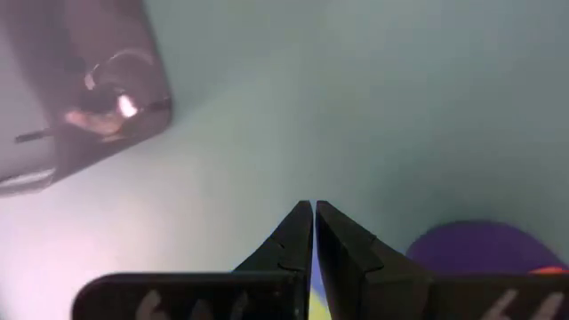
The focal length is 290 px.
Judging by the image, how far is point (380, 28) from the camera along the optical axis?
0.446ft

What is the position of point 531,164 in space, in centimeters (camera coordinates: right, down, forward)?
(11.4, 0.1, 13.4)

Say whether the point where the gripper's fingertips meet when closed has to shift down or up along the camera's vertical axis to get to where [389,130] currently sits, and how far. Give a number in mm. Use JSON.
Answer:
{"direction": "up", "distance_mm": 36}

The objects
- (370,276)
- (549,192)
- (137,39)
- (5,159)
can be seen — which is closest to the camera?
(370,276)

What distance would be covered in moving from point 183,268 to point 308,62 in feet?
0.583

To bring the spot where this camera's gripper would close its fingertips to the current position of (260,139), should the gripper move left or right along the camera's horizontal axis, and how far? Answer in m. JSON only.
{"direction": "left", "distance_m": 0.026}

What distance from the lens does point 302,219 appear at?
3.41 inches

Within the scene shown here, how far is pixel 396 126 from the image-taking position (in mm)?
146

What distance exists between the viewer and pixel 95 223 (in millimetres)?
239

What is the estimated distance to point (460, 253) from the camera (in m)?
0.129

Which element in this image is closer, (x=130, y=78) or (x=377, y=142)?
(x=377, y=142)

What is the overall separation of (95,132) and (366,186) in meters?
0.194

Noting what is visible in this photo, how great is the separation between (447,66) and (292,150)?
88 mm

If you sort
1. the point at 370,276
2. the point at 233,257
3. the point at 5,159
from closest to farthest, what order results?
the point at 370,276 → the point at 233,257 → the point at 5,159

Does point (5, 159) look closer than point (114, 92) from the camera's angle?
No

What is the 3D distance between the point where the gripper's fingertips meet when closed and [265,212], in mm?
81

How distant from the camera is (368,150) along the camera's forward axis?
15.4cm

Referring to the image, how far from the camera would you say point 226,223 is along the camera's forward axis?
0.197 m

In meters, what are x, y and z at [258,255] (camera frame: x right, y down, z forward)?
(-0.007, 0.021, 0.065)

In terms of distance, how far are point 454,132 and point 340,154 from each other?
0.185 feet

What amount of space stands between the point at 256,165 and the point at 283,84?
0.051 metres

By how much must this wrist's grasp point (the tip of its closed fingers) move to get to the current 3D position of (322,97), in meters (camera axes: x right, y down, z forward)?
(0.009, -0.054, 0.044)

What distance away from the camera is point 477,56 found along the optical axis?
127mm

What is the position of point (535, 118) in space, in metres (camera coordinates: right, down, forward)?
(0.112, -0.020, 0.128)

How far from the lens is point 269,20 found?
15.0cm

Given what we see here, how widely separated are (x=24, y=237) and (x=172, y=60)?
0.820ft
